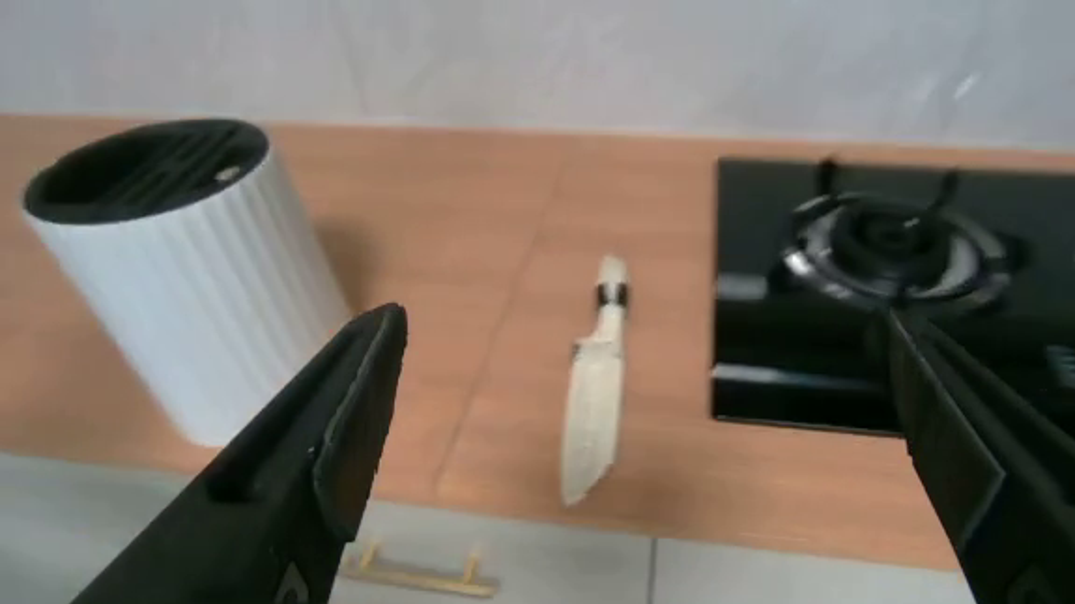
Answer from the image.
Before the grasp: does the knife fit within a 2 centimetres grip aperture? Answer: no
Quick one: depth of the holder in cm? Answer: 37.0 centimetres
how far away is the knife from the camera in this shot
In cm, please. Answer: 47.0 centimetres
